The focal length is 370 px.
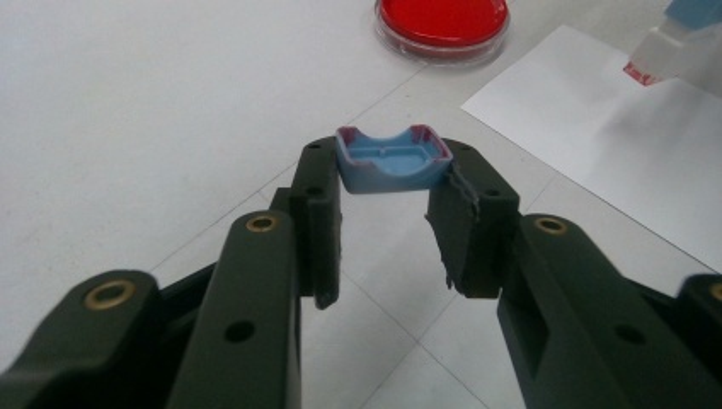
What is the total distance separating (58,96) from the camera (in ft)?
0.642

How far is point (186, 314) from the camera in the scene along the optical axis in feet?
0.223

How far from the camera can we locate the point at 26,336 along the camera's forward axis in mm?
128

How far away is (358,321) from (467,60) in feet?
0.527

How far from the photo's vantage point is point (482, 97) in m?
0.198

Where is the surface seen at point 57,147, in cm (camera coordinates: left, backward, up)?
(14.7, -17.7, 2.8)

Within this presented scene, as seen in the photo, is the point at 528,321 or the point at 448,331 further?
the point at 448,331

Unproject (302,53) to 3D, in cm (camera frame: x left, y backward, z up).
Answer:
(3.5, -21.7, 8.9)

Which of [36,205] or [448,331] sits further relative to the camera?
[36,205]

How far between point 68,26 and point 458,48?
9.40 inches

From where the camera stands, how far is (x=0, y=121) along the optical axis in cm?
18.5

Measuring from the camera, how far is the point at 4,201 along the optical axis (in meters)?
0.160

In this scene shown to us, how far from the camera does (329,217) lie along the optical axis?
76 millimetres

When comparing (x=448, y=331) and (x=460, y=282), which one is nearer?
(x=460, y=282)

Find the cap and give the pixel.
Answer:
[392, 159]

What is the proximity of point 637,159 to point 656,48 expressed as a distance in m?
0.050

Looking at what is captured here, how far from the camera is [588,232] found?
0.510 ft

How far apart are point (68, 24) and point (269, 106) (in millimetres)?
153
